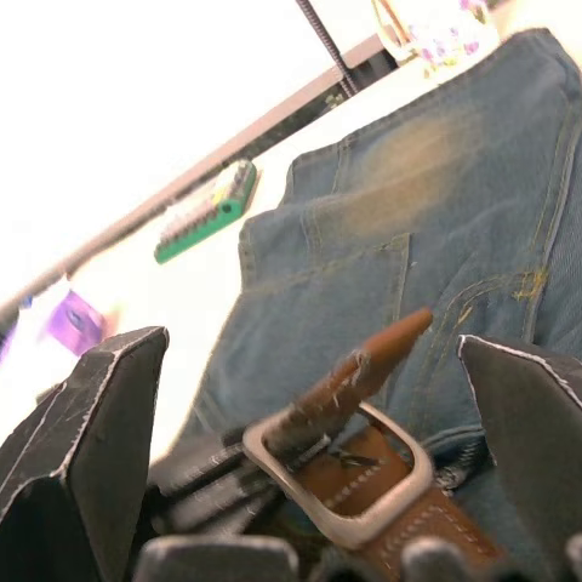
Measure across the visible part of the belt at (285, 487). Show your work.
Actual span ≈ 8.2 cm
Edge pixels: (155, 526), (421, 448)
Apparent span = √((421 - 155)² + (526 - 448)²) = 277 px
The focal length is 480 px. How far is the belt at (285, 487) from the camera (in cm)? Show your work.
Distance = focal length × actual span / apparent span = 480 × 8.2 / 277 = 14.2 cm
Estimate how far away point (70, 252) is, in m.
1.001
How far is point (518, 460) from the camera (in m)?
0.084
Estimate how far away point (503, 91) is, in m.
0.333
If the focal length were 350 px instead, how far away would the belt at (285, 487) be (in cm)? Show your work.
Distance = focal length × actual span / apparent span = 350 × 8.2 / 277 = 10.4 cm
